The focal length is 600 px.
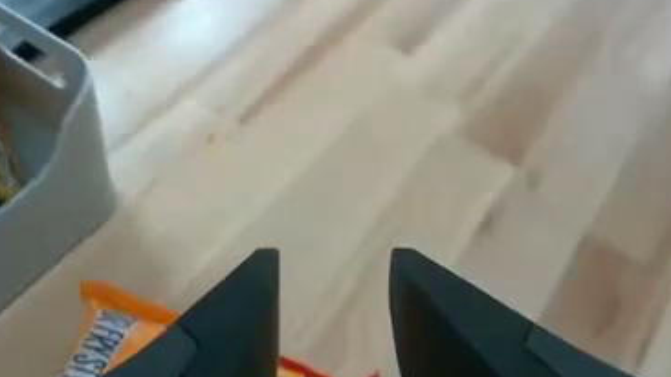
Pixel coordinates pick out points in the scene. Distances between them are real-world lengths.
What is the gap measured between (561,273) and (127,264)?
204 millimetres

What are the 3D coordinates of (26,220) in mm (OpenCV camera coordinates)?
(-127, 13, 235)

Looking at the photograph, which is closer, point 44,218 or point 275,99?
point 44,218

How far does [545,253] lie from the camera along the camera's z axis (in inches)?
11.56

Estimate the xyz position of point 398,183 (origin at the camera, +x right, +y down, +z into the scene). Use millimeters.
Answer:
(32, -3, 315)

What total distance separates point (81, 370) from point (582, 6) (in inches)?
15.27

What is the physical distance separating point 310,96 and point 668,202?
198 millimetres

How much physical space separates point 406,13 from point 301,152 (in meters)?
0.146

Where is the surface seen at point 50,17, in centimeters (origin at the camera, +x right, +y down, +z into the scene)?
(-18.3, -11.0, 36.5)

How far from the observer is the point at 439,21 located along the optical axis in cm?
40.3

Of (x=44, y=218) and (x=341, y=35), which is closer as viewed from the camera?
(x=44, y=218)

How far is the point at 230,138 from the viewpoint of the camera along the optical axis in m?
0.327

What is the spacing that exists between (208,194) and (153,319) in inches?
3.61

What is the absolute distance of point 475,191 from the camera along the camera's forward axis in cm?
31.4

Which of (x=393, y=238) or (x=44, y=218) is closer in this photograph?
(x=44, y=218)

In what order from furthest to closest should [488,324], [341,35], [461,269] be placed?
1. [341,35]
2. [461,269]
3. [488,324]

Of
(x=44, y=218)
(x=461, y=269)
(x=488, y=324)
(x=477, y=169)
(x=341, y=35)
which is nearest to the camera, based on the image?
(x=488, y=324)

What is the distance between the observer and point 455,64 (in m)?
0.375

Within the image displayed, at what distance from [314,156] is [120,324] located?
0.143 meters

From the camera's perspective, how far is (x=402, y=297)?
97mm

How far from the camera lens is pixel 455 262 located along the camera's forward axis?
28.7 centimetres

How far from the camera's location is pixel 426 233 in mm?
296

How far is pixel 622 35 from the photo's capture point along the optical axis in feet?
1.322
